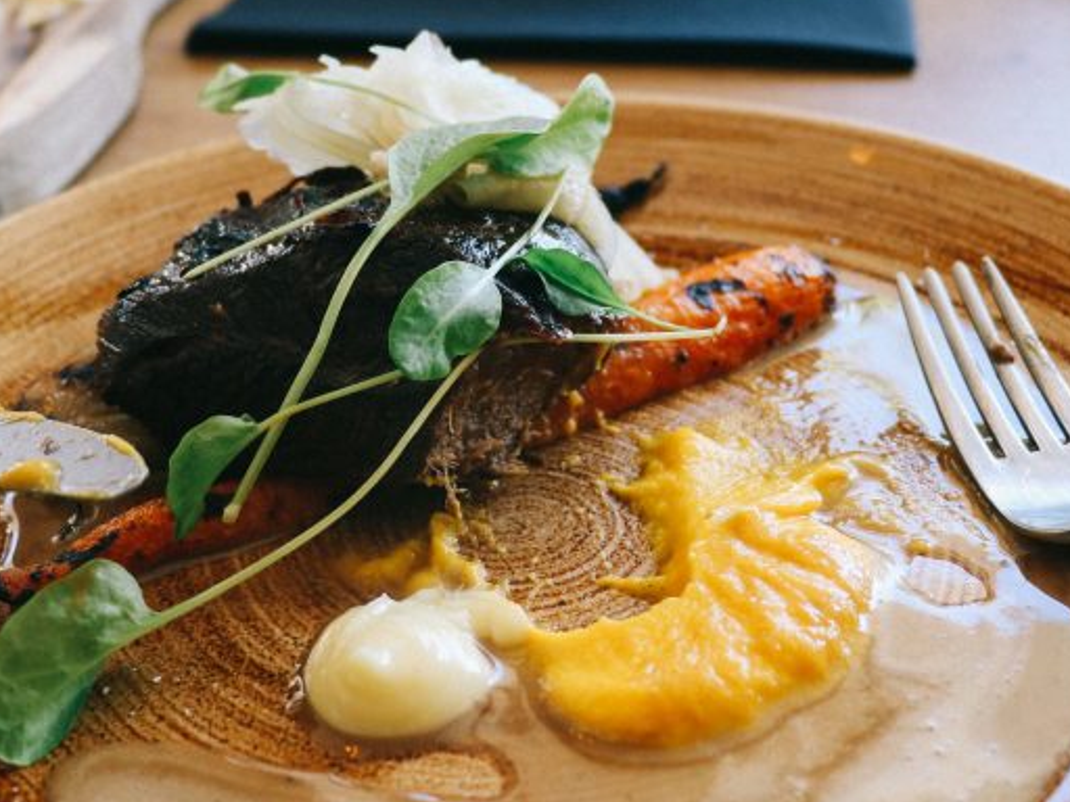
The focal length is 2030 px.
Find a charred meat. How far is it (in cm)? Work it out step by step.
Pixel: (283, 318)
Endpoints: (99, 322), (596, 351)
Size in pixels = √((596 - 99)² + (351 - 322)²) = 498 px
Real size ≈ 8.5 cm
Depth = focal length · real size / size in pixels = 2030 · 8.5 / 498 = 34.6 cm
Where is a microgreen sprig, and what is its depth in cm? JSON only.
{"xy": [419, 347], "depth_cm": 32.0}
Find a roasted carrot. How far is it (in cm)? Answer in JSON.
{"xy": [615, 387], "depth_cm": 36.7}
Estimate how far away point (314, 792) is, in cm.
28.5
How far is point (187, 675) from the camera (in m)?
0.31
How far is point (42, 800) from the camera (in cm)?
28.4
